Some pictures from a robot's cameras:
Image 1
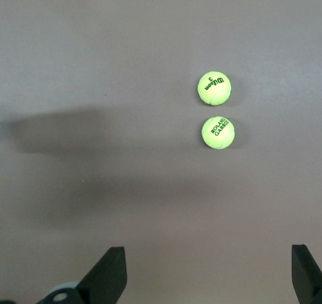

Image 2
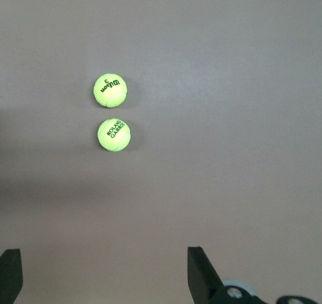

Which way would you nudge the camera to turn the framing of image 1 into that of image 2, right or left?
right
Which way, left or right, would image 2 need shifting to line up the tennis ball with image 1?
right
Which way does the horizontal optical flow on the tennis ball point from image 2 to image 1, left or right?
right
